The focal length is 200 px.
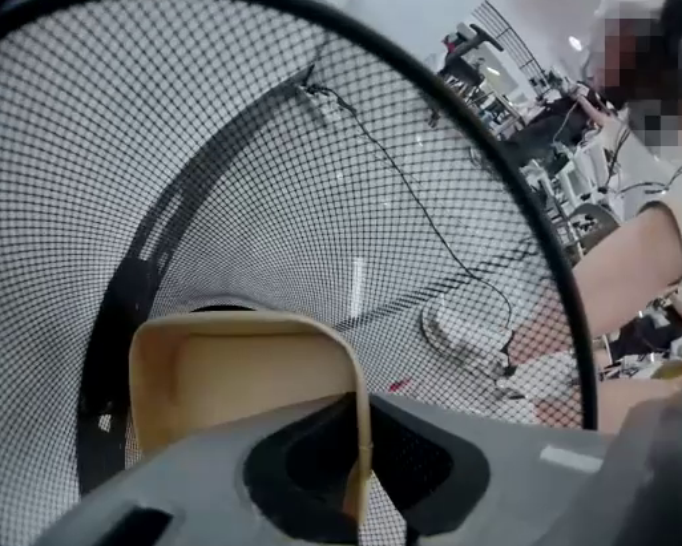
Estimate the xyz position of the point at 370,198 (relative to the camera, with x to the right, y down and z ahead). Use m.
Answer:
(0.070, -0.187, 0.486)

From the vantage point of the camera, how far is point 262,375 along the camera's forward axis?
0.123 m

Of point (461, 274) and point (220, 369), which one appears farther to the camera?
point (461, 274)

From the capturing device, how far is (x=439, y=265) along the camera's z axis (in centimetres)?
52.3

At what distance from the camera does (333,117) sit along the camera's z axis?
0.505 m

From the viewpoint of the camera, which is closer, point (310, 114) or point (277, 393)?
point (277, 393)

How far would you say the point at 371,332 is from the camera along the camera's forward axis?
1.395 ft

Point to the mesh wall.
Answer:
(200,160)

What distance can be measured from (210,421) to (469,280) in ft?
2.252

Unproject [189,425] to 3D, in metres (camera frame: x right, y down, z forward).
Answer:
(-0.132, 0.123, 0.120)

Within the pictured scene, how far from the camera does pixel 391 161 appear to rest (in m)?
0.603

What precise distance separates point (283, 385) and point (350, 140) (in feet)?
2.047

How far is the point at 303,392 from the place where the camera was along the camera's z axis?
0.114m

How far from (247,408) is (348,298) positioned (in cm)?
32.5

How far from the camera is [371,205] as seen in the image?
0.480 metres

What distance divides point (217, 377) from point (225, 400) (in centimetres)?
1.8

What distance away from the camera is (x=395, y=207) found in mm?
516

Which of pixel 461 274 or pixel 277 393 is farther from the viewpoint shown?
pixel 461 274
